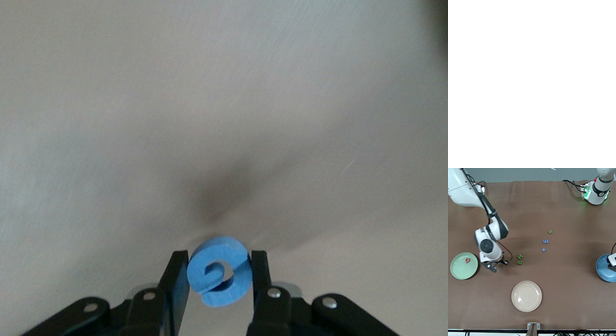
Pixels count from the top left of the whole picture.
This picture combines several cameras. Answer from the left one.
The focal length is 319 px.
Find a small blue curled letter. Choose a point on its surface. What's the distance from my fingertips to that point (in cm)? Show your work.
Where the fingertips would meet: pixel (219, 267), depth ≈ 16.4 cm
Small blue curled letter: pixel (219, 273), depth ≈ 14.7 cm
Forward = object depth - fingertip depth = 14.7 - 16.4 = -1.7 cm
Right of the fingertips ≈ 0.1 cm
Down from the fingertips ≈ -0.3 cm
Total distance = sqrt(forward^2 + right^2 + down^2) = sqrt((-1.7)^2 + 0.1^2 + (-0.3)^2) = 1.7 cm
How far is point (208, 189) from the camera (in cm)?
17.5
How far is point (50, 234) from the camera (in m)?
0.177
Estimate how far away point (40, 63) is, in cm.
16.0
